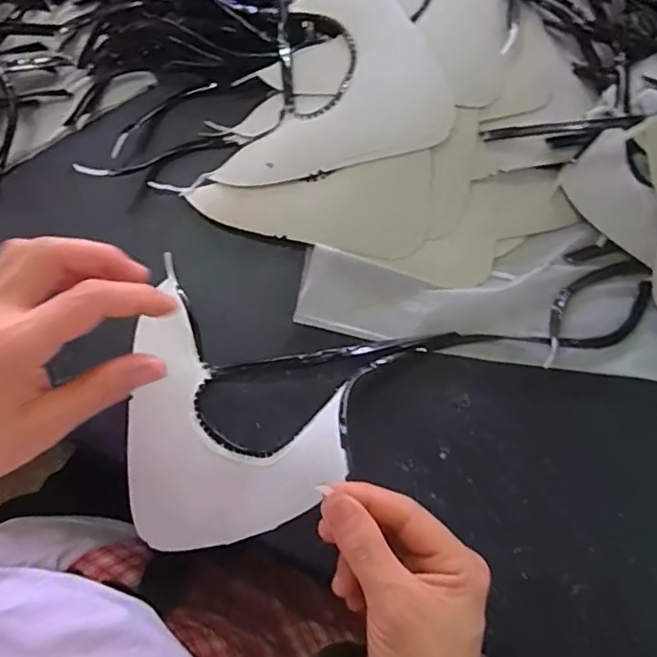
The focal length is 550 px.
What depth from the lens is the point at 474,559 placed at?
26.8 cm

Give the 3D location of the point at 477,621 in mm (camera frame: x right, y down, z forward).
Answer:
(70, 137, 255)

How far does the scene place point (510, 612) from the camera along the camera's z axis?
1.063 feet

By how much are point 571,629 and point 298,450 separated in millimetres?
192

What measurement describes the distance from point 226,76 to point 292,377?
25.1 centimetres

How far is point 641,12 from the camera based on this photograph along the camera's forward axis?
1.389 feet

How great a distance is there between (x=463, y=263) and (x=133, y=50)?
0.311 m

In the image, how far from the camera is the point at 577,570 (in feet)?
1.095

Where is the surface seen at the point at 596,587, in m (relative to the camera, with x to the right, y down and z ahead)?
(0.162, 0.156, 0.329)

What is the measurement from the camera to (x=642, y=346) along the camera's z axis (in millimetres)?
369

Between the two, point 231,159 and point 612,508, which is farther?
point 231,159

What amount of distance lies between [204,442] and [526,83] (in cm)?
33.7

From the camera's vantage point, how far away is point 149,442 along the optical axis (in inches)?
14.23

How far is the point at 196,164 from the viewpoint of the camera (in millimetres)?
419

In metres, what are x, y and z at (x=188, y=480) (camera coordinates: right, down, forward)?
(-0.091, 0.099, 0.353)

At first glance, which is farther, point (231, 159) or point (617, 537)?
point (231, 159)

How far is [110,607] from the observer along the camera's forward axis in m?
0.331

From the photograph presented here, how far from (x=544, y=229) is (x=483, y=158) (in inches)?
2.70

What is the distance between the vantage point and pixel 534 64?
395mm

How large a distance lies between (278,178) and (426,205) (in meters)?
0.109

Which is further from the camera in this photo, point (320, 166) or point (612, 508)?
point (320, 166)
